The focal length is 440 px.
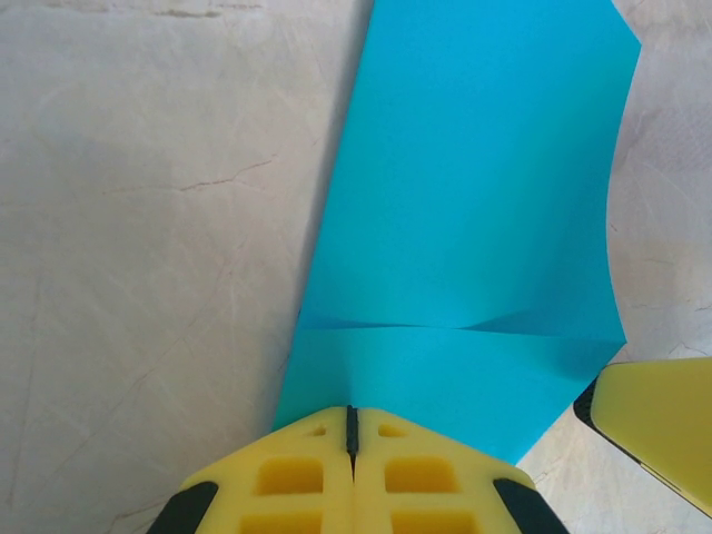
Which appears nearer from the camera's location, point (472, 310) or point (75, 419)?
point (75, 419)

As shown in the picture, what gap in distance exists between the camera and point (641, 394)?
0.308 ft

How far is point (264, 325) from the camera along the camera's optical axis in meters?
0.083

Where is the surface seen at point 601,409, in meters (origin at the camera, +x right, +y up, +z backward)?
(0.059, -0.033, -0.101)

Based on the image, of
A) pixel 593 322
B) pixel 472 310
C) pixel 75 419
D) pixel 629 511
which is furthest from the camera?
pixel 629 511

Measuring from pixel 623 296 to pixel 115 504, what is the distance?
0.524 feet

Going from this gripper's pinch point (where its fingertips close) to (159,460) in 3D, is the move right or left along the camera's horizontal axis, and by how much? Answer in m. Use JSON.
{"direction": "left", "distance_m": 0.034}

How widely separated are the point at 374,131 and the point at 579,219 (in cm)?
7.7

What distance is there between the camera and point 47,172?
0.207 feet

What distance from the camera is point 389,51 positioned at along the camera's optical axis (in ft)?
0.296

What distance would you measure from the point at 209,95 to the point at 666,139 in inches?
6.35

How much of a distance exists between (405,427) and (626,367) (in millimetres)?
57

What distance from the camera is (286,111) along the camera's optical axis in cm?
8.1

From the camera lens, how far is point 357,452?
71 mm

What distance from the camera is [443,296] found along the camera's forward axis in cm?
10.4

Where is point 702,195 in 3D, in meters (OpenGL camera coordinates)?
(0.143, 0.030, -0.176)

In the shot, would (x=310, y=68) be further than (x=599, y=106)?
No

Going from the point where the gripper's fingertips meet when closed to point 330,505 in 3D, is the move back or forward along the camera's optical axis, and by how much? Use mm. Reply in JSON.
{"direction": "back", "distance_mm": 35}

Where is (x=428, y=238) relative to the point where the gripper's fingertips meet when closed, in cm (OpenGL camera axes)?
(1.7, 4.2, -0.8)

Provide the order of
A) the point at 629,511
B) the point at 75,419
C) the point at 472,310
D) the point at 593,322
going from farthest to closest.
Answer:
the point at 629,511
the point at 593,322
the point at 472,310
the point at 75,419

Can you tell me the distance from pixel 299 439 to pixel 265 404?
1.3cm

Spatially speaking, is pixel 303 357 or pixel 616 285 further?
pixel 616 285

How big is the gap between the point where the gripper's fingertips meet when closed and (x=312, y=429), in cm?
1.6

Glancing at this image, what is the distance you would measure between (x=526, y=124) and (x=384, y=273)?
0.190ft

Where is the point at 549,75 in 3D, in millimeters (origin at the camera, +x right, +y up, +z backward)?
(53, 52, -116)

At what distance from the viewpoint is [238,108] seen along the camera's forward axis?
7.6cm

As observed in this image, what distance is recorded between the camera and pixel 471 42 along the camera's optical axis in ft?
0.330
